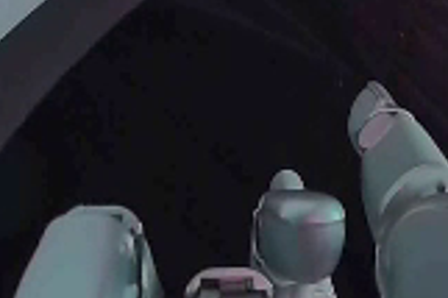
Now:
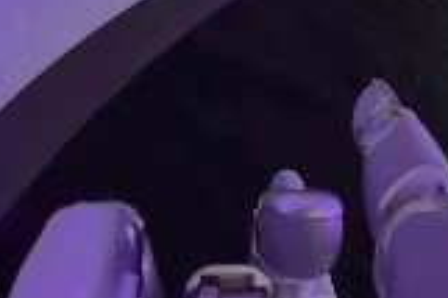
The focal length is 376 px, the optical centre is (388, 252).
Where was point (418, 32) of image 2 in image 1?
out of view
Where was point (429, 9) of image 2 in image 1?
out of view
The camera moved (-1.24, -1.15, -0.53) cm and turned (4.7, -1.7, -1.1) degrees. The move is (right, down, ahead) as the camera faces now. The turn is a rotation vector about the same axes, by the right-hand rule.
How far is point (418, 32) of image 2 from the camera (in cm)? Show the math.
In image 1: out of view, so can't triangulate
Estimated depth ≈ 129.9 cm
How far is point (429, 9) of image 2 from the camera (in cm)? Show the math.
In image 1: out of view, so can't triangulate
Estimated depth ≈ 143.2 cm
